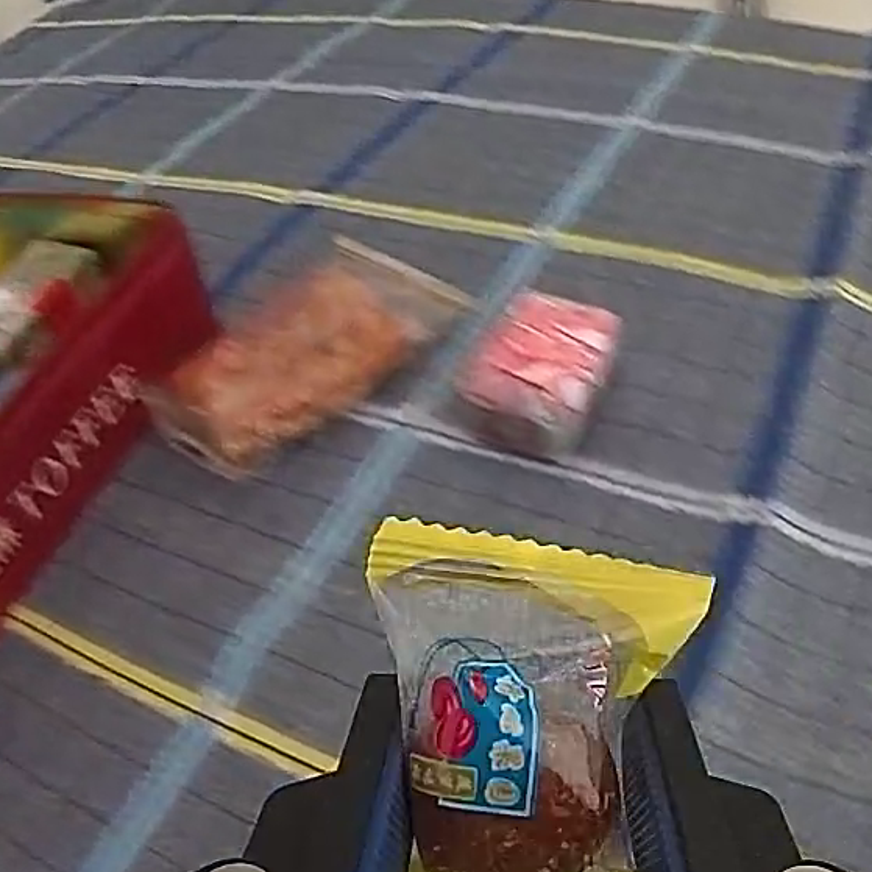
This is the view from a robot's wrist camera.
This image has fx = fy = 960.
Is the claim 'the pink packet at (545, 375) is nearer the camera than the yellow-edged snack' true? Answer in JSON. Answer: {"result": "no"}
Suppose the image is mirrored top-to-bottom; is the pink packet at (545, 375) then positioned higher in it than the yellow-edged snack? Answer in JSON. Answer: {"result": "no"}
